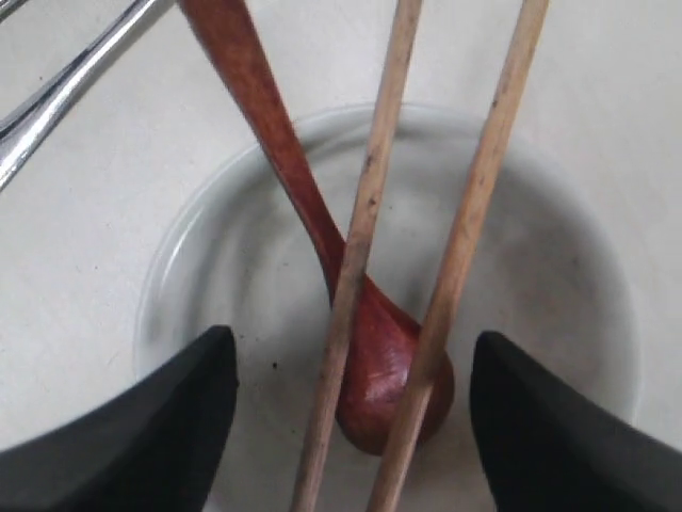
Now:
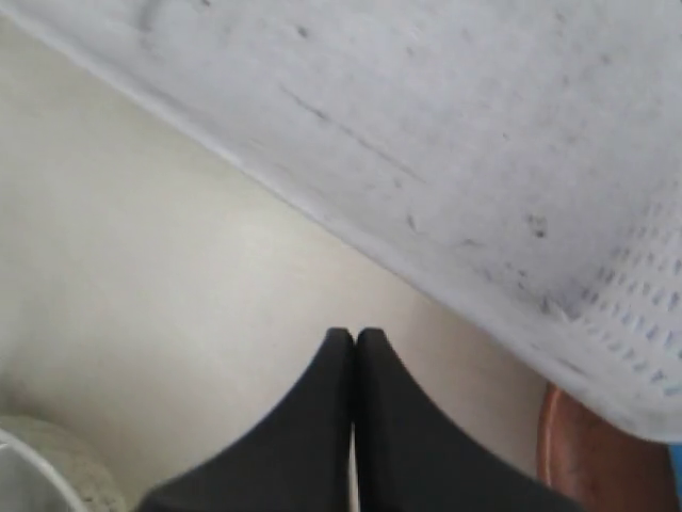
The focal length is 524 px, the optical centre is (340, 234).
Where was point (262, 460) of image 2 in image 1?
on the gripper
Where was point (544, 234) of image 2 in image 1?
out of view
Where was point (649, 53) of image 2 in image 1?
out of view
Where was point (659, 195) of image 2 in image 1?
out of view
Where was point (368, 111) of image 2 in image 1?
out of view
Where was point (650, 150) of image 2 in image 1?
out of view
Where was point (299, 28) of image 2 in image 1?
out of view
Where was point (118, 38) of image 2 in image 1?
out of view
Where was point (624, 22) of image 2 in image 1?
out of view
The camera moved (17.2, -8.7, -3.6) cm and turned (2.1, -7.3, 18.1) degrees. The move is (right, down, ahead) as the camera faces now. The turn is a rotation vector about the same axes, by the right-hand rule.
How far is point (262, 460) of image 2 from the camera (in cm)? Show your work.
Same point in image 1: it moves with the camera, so can't triangulate
Depth ≈ 6.5 cm
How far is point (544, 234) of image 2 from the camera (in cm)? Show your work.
Same point in image 1: out of view, so can't triangulate
Depth ≈ 19.5 cm
